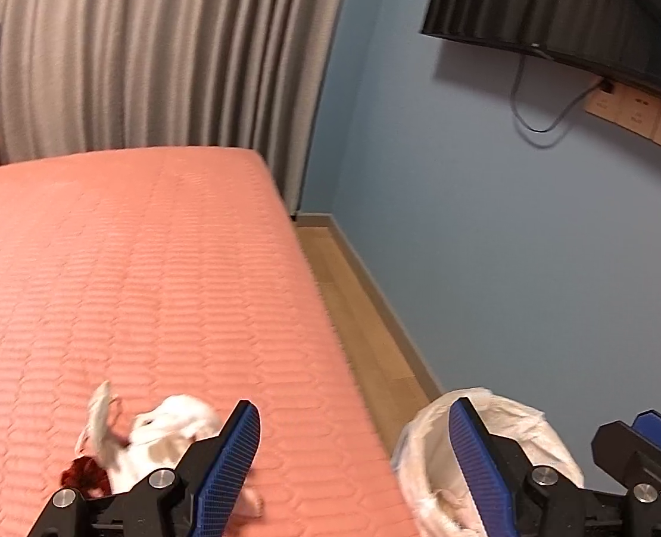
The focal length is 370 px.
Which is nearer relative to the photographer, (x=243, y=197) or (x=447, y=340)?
(x=243, y=197)

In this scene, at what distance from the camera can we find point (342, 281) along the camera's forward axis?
152.1cm

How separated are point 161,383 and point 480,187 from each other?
2.745 feet

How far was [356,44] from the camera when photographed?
143.8cm

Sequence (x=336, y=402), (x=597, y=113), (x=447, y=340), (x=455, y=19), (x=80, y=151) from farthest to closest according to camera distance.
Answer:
(x=80, y=151)
(x=447, y=340)
(x=455, y=19)
(x=597, y=113)
(x=336, y=402)

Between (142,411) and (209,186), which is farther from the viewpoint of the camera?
(209,186)

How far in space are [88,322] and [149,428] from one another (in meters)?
0.25

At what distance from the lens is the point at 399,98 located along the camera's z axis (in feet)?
4.06

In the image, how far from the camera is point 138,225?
657 millimetres

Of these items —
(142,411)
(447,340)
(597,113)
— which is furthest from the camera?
(447,340)

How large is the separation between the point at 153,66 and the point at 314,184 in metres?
0.99

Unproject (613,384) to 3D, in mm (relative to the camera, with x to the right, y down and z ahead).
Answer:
(527, 202, 508)

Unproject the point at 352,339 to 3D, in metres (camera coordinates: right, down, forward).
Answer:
(0.076, 0.243, 1.240)

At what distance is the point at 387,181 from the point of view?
133.5 cm

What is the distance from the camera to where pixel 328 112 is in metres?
1.61

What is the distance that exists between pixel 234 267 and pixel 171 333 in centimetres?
18.0

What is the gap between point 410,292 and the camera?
1200mm

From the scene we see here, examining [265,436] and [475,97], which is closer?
[265,436]

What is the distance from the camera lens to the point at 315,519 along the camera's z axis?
0.28m

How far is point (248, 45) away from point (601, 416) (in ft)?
5.64

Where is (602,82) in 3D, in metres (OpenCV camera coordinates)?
(0.508, -0.381, 0.492)

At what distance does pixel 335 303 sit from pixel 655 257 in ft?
3.62

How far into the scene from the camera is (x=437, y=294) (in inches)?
41.73
